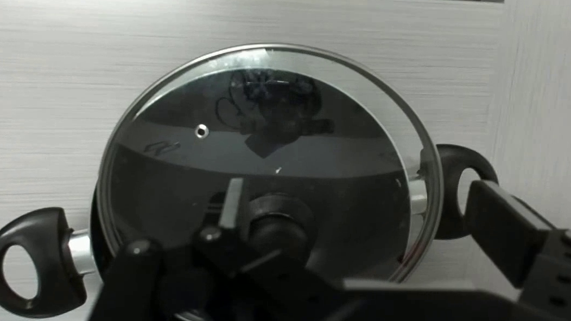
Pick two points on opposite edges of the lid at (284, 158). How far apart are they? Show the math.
Actual span ≈ 23.4 cm
Opposite edges: (110, 137), (441, 178)
Apparent span = √((441 − 110)² + (178 − 137)²) = 334 px
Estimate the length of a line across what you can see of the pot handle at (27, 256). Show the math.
Actual span ≈ 7.7 cm
Opposite edges: (19, 216), (41, 317)
Apparent span = √((41 − 19)² + (317 − 216)²) = 103 px
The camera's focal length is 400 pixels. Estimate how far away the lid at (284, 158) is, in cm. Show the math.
Distance = focal length × actual span ÷ apparent span = 400 × 23.4 ÷ 334 = 28.0 cm
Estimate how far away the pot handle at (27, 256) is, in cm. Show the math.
Distance = focal length × actual span ÷ apparent span = 400 × 7.7 ÷ 103 = 29.9 cm
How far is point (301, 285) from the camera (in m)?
0.09
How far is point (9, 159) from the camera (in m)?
0.36
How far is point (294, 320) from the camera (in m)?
0.08
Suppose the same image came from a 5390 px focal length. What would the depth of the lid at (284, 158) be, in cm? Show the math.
Distance = focal length × actual span ÷ apparent span = 5390 × 23.4 ÷ 334 = 377.6 cm
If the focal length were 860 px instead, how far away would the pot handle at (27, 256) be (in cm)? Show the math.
Distance = focal length × actual span ÷ apparent span = 860 × 7.7 ÷ 103 = 64.3 cm
